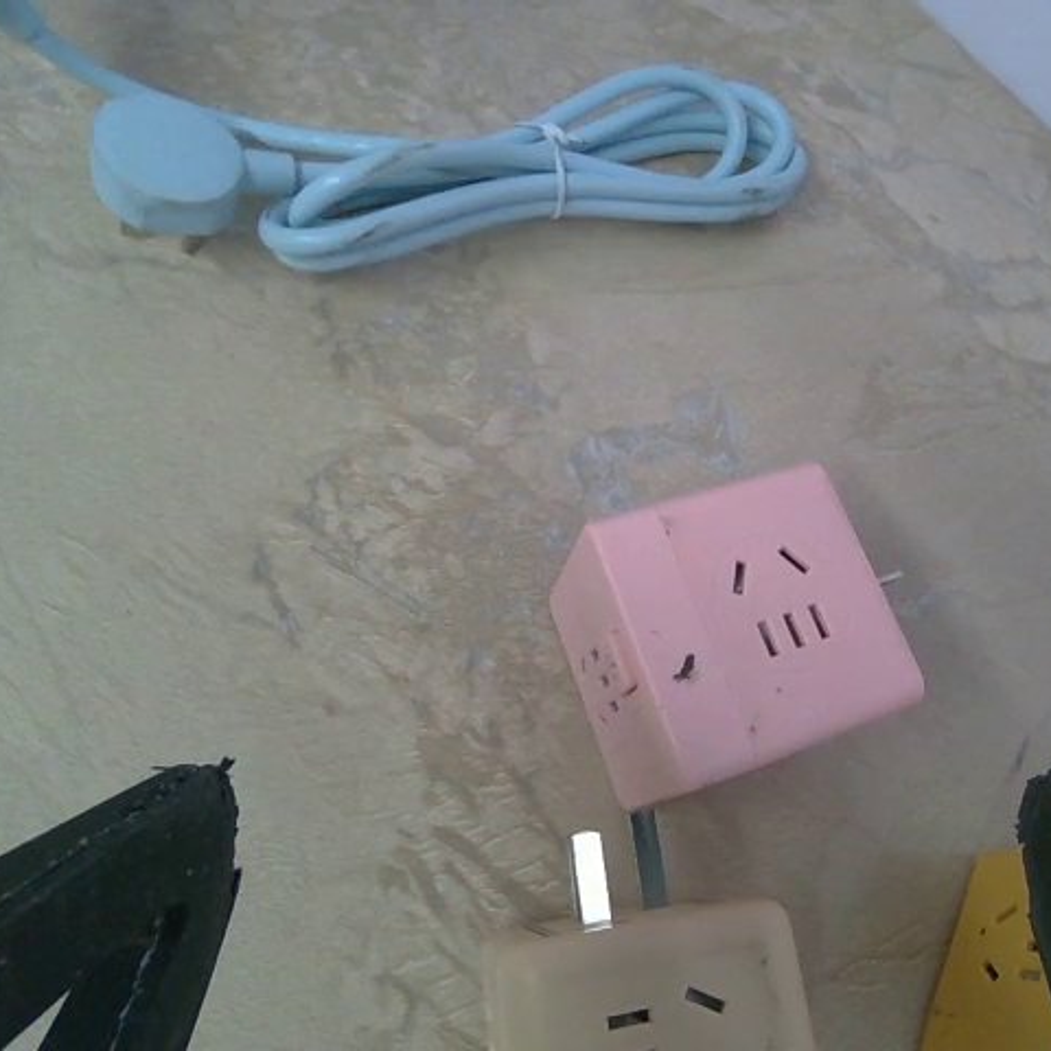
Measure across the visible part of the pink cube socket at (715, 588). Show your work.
Actual span ≈ 5.8 cm
Edge pixels: (683, 497), (777, 759)
Span in pixels = √((777 - 683)² + (759 - 497)²) = 278 px
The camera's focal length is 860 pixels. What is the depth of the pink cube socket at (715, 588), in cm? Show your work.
Depth = focal length × actual span / span in pixels = 860 × 5.8 / 278 = 17.9 cm
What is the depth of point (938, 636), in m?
0.255
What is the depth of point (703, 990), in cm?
15.2
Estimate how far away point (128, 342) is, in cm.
23.5
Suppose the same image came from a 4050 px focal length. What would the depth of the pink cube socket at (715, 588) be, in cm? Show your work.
Depth = focal length × actual span / span in pixels = 4050 × 5.8 / 278 = 84.5 cm
